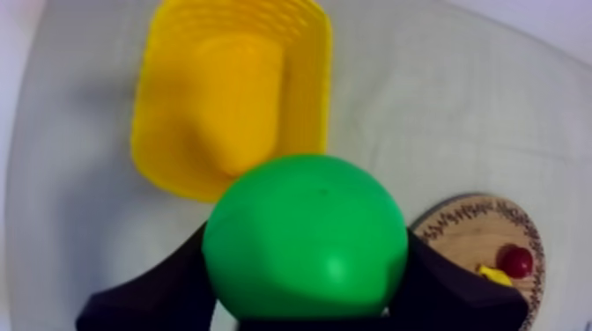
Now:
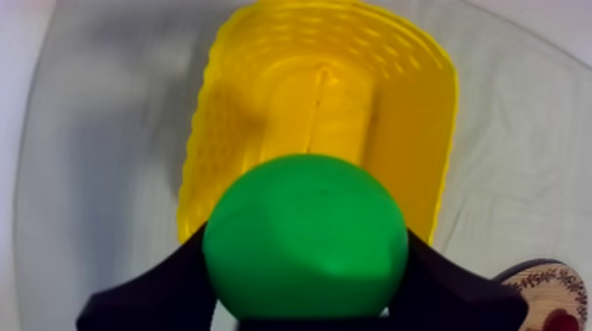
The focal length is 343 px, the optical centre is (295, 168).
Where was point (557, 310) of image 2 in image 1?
[506, 245]
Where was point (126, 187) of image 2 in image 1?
[97, 155]
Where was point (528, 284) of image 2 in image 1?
[463, 216]
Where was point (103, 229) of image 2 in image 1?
[78, 192]
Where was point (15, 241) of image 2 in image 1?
[4, 217]
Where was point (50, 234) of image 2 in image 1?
[35, 205]
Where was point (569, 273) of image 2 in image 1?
[508, 206]
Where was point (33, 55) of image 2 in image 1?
[22, 61]
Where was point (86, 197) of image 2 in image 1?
[65, 168]
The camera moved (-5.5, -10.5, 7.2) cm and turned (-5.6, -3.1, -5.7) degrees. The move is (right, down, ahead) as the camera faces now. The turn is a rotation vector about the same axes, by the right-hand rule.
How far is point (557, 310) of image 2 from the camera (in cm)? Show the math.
In image 1: (506, 245)
Lens distortion: too large to triangulate
Depth by eye ≈ 36.9 cm
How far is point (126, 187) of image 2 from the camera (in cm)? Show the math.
In image 1: (97, 155)
Lens distortion: too large to triangulate
Depth by eye ≈ 34.4 cm
